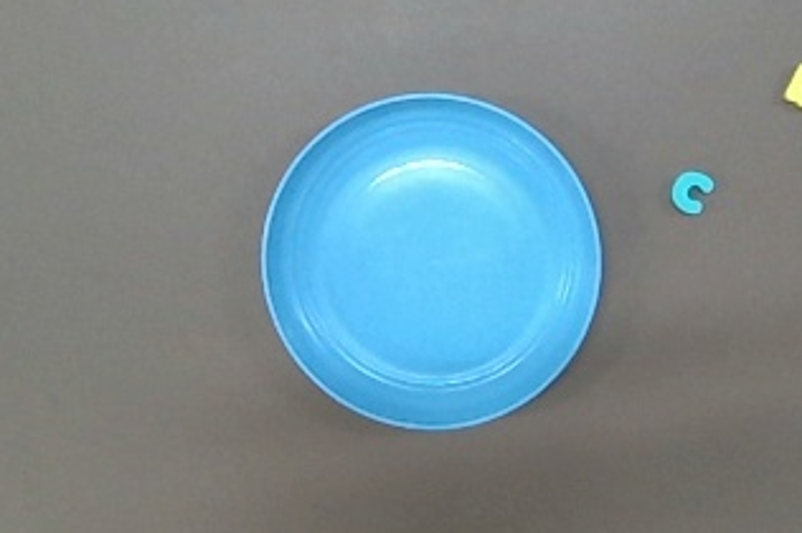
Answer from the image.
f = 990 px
Q: Width of the blue plate please.
A: 19.7 cm
